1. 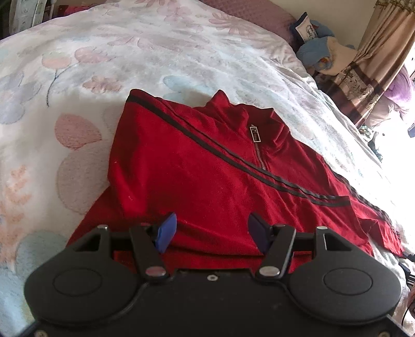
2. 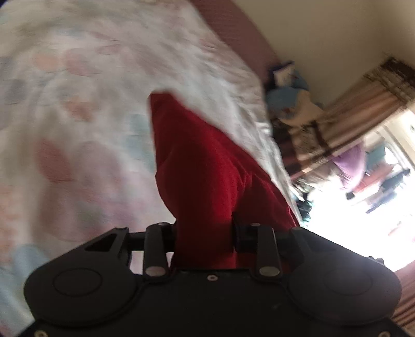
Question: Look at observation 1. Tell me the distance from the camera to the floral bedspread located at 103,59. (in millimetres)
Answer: 317 millimeters

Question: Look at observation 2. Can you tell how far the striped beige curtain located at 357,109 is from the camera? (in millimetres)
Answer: 1480 millimeters

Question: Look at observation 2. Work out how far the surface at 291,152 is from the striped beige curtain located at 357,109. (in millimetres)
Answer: 875 millimeters

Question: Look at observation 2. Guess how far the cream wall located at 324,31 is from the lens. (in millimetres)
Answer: 1367 millimeters

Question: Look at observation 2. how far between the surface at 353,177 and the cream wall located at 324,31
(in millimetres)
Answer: 1558 millimeters

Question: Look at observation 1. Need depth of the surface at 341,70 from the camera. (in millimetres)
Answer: 1349 millimeters

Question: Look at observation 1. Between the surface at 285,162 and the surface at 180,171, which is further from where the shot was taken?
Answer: The surface at 285,162

